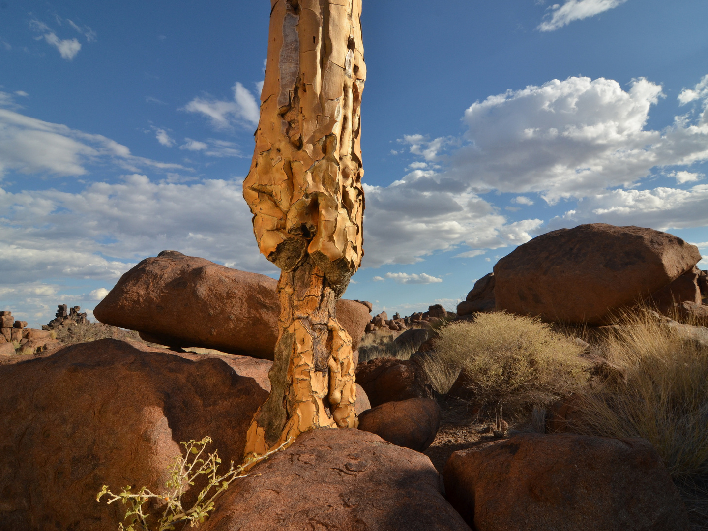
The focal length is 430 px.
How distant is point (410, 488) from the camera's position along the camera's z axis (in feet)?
6.81

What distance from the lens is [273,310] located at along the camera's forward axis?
4699 millimetres

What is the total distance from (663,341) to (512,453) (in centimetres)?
478

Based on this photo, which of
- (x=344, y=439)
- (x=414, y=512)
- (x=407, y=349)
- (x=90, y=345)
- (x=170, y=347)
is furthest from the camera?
(x=407, y=349)

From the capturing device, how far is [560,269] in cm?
919

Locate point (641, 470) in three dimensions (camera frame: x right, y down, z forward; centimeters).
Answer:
(141, 100, 206)

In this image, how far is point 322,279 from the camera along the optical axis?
3.19m

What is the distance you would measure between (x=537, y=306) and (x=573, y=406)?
588cm

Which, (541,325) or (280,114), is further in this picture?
(541,325)

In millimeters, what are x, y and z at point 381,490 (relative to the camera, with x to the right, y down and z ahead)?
(130, 1063, 2040)

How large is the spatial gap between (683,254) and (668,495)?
8.55 m

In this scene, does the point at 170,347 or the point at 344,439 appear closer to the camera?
the point at 344,439

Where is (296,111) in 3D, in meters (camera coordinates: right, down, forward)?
(-0.41, -1.10, 3.11)

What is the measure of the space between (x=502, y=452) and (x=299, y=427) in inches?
50.5

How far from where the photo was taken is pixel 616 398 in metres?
4.16

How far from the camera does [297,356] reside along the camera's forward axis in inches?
119

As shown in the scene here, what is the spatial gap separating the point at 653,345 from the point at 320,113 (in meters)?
5.45

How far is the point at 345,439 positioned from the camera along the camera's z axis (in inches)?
102

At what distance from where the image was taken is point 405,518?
1842 millimetres

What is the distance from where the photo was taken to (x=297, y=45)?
315 cm

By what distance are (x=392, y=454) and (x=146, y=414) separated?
5.57 feet

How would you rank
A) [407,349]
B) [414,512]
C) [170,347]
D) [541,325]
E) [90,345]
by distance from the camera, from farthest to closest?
1. [407,349]
2. [541,325]
3. [170,347]
4. [90,345]
5. [414,512]

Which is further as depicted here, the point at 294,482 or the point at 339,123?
the point at 339,123
